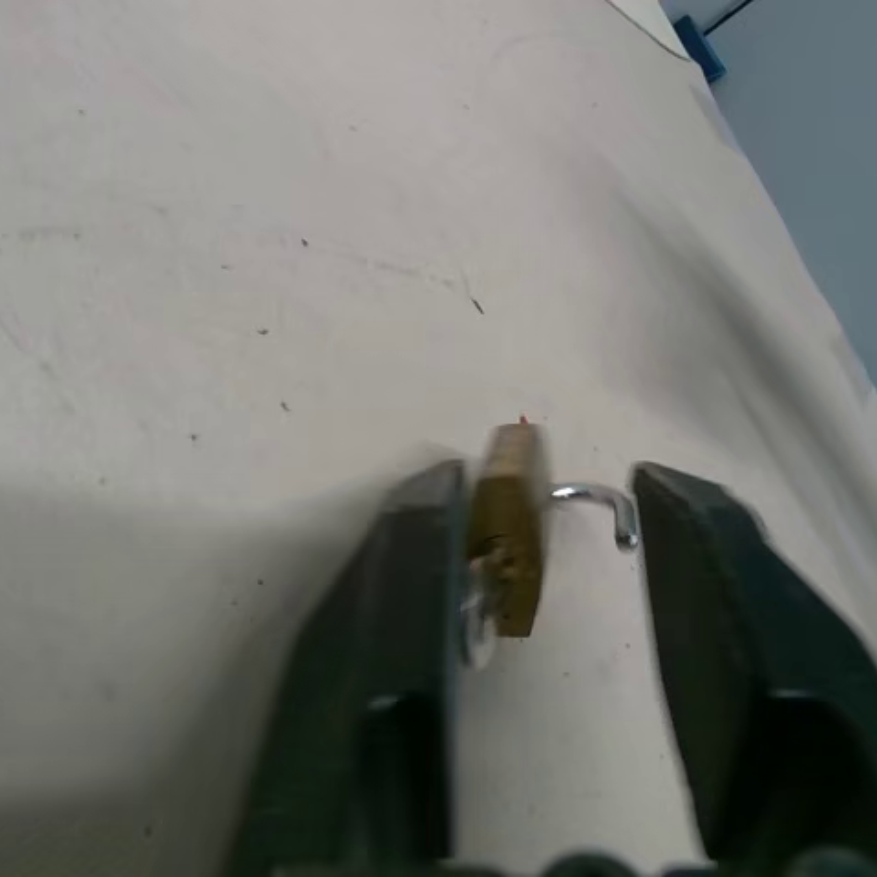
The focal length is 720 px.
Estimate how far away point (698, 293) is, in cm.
29.1
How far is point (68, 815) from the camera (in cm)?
6.1
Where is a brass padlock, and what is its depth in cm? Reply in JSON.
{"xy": [510, 501], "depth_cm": 9.2}
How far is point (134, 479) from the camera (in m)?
0.078
